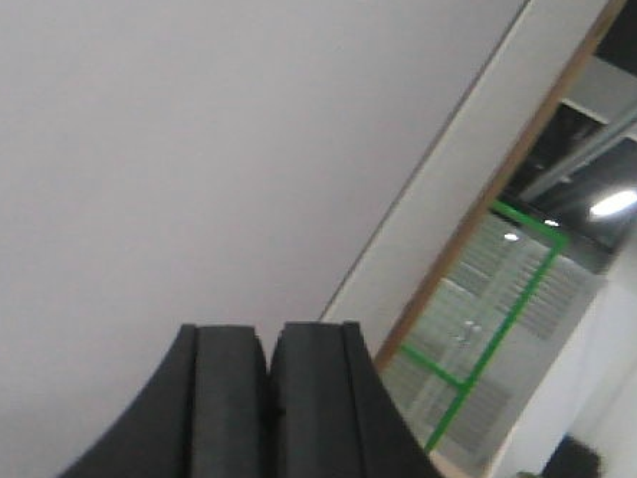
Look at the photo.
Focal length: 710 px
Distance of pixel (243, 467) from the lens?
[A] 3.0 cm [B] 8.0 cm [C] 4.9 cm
B
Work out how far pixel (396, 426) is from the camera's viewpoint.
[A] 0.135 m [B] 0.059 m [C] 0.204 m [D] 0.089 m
D
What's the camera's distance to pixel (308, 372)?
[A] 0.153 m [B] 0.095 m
B
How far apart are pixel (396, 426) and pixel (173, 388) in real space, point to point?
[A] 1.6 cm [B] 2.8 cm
B
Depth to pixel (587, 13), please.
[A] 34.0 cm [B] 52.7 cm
B
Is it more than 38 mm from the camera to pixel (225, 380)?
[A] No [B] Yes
B
